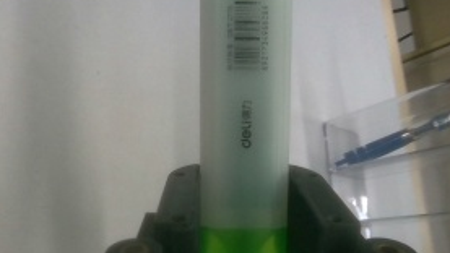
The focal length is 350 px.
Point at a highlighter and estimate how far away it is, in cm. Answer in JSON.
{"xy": [246, 0], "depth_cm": 7.6}
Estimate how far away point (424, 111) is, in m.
0.23
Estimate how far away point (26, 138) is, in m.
0.14
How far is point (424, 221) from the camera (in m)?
0.22
